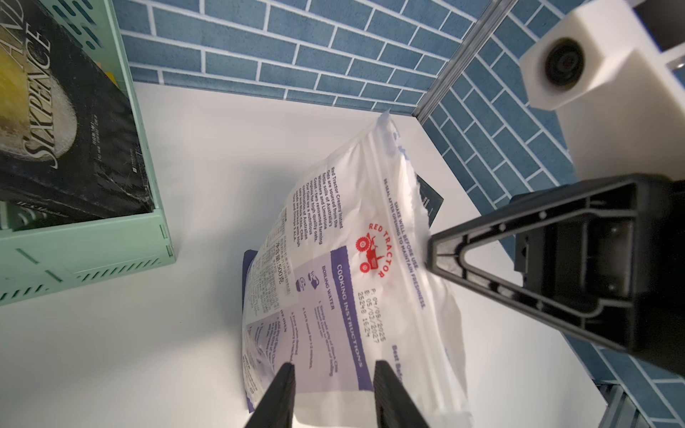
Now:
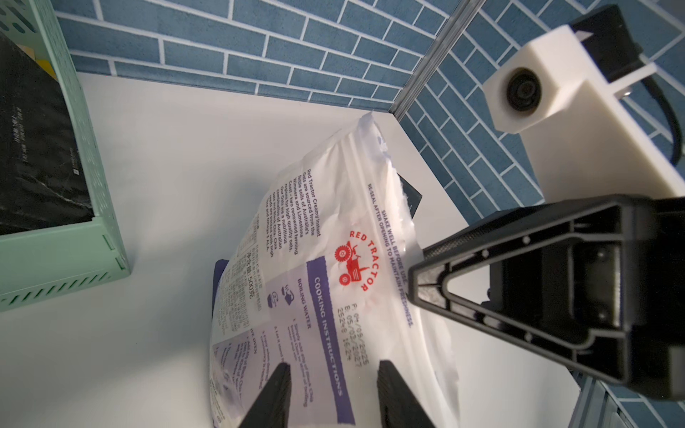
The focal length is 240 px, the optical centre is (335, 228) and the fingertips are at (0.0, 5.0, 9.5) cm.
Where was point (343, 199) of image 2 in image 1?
[364, 195]
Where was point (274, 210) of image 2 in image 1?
[300, 204]
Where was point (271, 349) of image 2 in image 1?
[299, 327]
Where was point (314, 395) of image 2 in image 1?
[338, 366]
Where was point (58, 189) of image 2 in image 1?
[122, 185]
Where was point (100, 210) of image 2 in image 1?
[158, 204]
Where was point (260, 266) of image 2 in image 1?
[288, 255]
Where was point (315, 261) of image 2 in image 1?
[338, 250]
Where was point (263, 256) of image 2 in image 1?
[290, 246]
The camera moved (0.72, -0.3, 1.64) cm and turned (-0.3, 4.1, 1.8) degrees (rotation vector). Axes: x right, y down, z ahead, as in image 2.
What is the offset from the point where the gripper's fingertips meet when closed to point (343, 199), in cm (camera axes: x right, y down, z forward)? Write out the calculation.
Same point in image 1: (364, 195)
Lens distortion: small
Without the rotation = (364, 195) rotated by (0.3, -4.1, -1.8) degrees = (346, 193)
Shift in y = 193 - 199 = -6 px, too small to triangulate
Depth: about 11.4 cm
Right of the camera = (x - centre x) * depth / focal length = (343 - 335) * 11.4 / 240 = 0.4 cm
Down from the camera = (y - centre y) * depth / focal length = (199 - 228) * 11.4 / 240 = -1.4 cm
Offset = (right, down, depth) - fingertips = (0.4, -1.4, 11.4) - (0.0, 5.0, 9.5) = (0.4, -6.4, 1.9) cm
Between the fingers? no
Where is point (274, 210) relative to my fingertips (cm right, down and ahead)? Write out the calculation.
Same point in image 1: (300, 204)
Lens distortion: small
Without the rotation = (300, 204) rotated by (0.3, -4.1, -1.8) degrees = (281, 204)
Shift in x = 281 - 274 = 7 px, too small to triangulate
Depth: about 14.0 cm
Right of the camera = (x - centre x) * depth / focal length = (274 - 335) * 14.0 / 240 = -3.6 cm
Down from the camera = (y - centre y) * depth / focal length = (210 - 228) * 14.0 / 240 = -1.1 cm
Offset = (right, down, depth) - fingertips = (-3.6, -1.1, 14.0) - (0.0, 5.0, 9.5) = (-3.6, -6.1, 4.5) cm
Between the fingers? no
